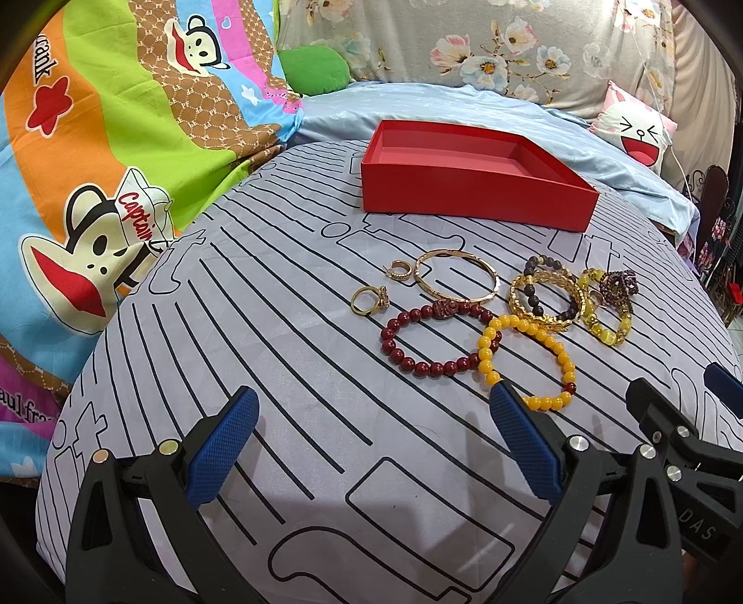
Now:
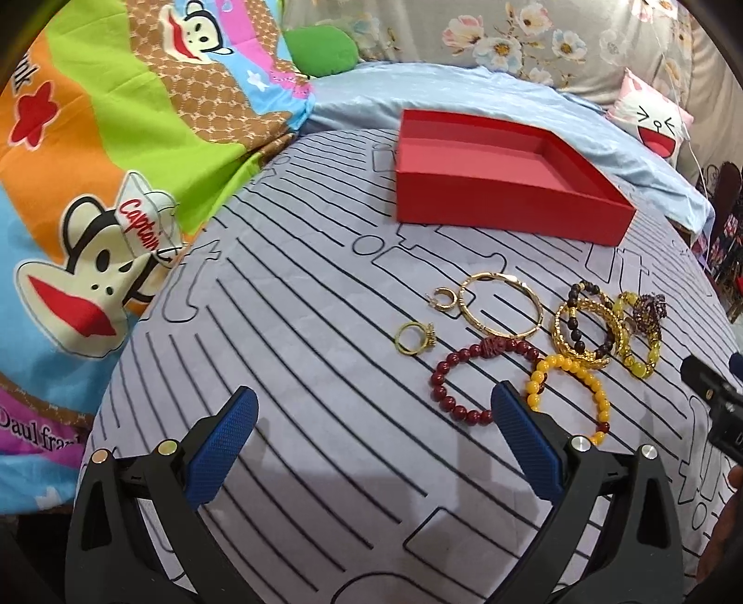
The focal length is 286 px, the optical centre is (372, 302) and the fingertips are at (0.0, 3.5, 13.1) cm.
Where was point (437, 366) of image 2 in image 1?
[387, 324]
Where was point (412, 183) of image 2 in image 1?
[374, 174]
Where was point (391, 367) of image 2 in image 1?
[345, 325]
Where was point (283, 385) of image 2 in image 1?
[246, 342]
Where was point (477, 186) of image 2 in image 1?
[436, 174]
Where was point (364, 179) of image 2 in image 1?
[340, 179]
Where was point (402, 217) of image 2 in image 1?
[368, 207]
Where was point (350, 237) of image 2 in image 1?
[320, 224]
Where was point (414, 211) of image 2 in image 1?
[379, 201]
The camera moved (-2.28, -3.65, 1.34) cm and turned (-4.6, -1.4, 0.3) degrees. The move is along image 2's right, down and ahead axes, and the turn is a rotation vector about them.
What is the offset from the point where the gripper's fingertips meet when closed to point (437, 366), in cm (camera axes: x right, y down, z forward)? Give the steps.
In image 1: (387, 324)
Lens distortion: small
With the camera's turn undone = (387, 324) rotated by (4.6, 1.4, -0.3) degrees = (394, 301)
Shift in y = 301 - 366 = -65 px
Pixels from centre = 301 - 302 = -1 px
Depth = (focal length * move down - pixels from centre * move ahead) / shift = (286 * (-3.65) - (-1) * 1.34) / (-65) = (-1043.9 - (-1.34)) / (-65) = -1042.56 / (-65) = 16.0 cm
Right of the camera ~ 3.8 cm
Down from the camera ~ 3.8 cm
Offset = (right, down, depth) - fingertips = (3.8, 3.8, 16.0) - (0.0, 3.5, 13.1) = (3.8, 0.3, 2.9) cm
Is that point where the fingertips would close? no
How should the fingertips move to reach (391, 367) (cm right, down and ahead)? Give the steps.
In image 1: (345, 325)
Lens distortion: small
With the camera's turn undone = (345, 325) rotated by (4.6, 1.4, -0.3) degrees = (352, 302)
Shift in y = 302 - 367 = -65 px
Pixels from centre = 302 - 302 = 0 px
Depth = (focal length * move down - pixels from centre * move ahead) / shift = (286 * (-3.65) - 0 * 1.34) / (-65) = (-1043.9 - 0) / (-65) = -1043.9 / (-65) = 16.1 cm
Right of the camera = (x - centre x) * depth / focal length = (391 - 372) * 16.1 / 286 = 1.1 cm
Down from the camera = (y - centre y) * depth / focal length = (367 - 302) * 16.1 / 286 = 3.7 cm
Offset = (right, down, depth) - fingertips = (1.1, 3.7, 16.1) - (0.0, 3.5, 13.1) = (1.1, 0.2, 3.0) cm
Is that point where the fingertips would close? no
